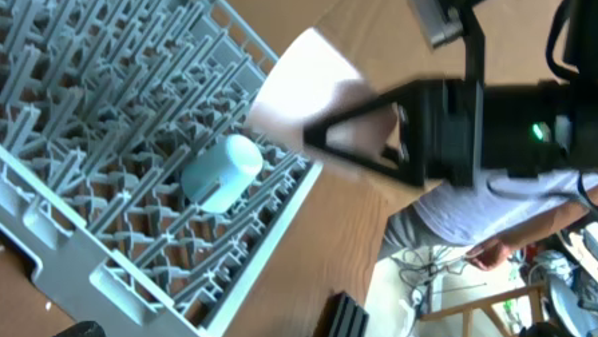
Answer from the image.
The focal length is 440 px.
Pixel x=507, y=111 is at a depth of 26 cm.
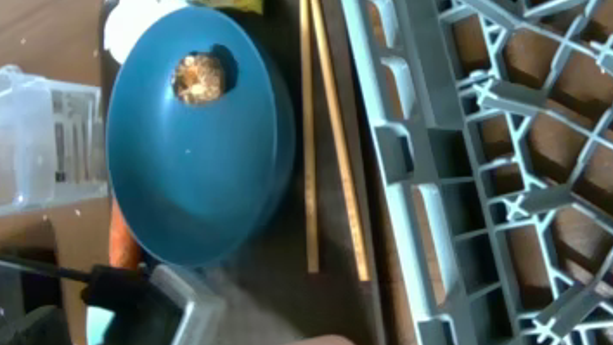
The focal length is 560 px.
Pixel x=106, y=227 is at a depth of 60 cm.
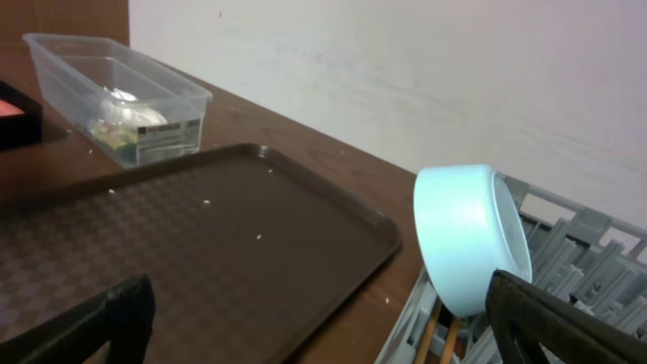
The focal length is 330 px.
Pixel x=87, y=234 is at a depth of 32 cm.
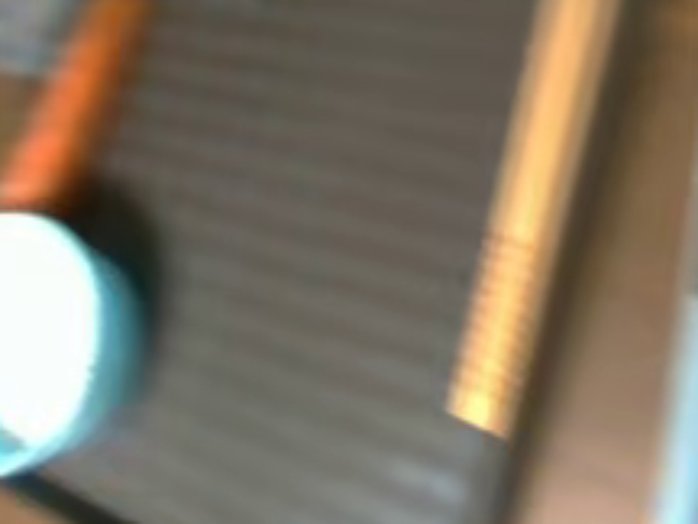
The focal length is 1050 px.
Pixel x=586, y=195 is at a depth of 40 cm.
